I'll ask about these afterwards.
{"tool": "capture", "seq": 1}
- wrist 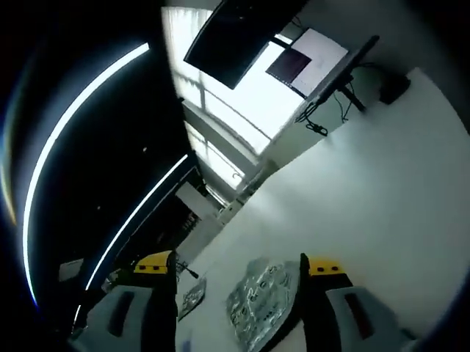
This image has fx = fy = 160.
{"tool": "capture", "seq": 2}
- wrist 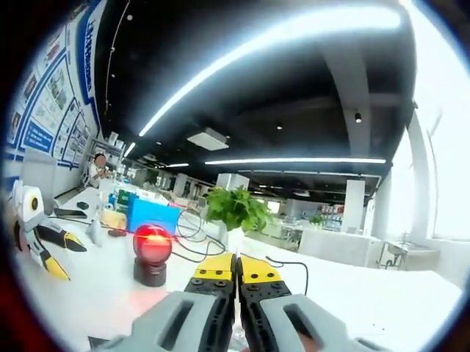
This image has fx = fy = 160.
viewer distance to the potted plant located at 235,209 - 73cm
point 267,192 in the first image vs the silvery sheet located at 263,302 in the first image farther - point 267,192 in the first image
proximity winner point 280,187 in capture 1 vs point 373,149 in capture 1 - point 373,149 in capture 1
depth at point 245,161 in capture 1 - 237cm
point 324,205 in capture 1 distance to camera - 22cm
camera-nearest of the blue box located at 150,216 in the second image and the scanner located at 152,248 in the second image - the scanner
